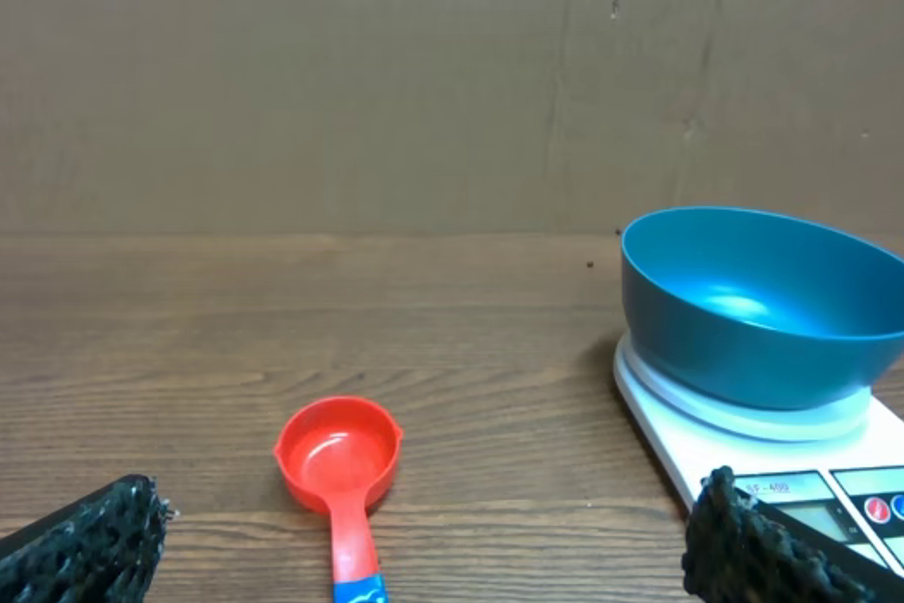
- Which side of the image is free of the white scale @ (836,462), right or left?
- left
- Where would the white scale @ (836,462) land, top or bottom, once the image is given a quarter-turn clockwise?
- bottom
